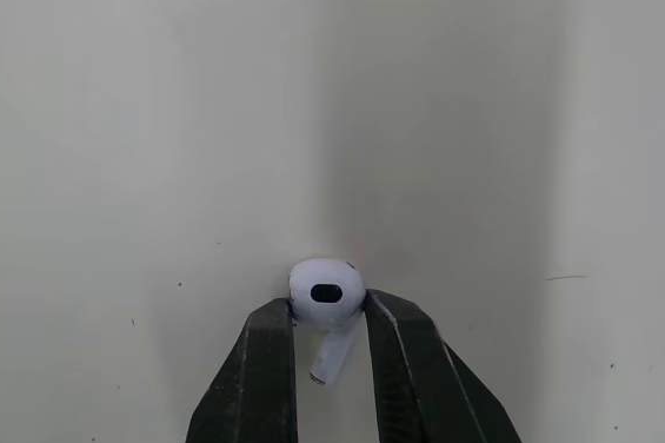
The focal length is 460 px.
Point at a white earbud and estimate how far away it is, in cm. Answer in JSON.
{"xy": [327, 290], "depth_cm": 9.5}
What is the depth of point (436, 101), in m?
0.093
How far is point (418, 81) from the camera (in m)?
0.091
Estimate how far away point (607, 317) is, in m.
0.111
